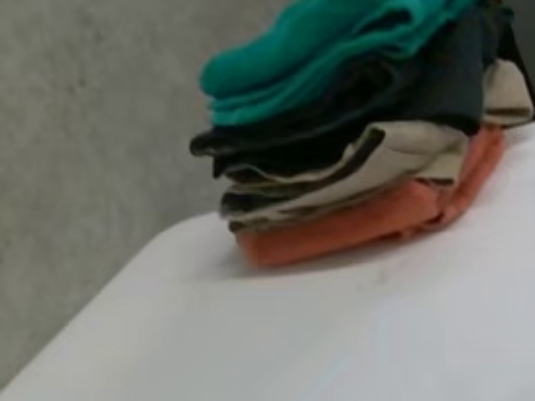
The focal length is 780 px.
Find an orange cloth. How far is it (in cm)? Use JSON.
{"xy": [416, 207], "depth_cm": 58.3}
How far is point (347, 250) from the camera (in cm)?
65.6
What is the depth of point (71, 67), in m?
0.93
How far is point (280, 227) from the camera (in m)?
0.66
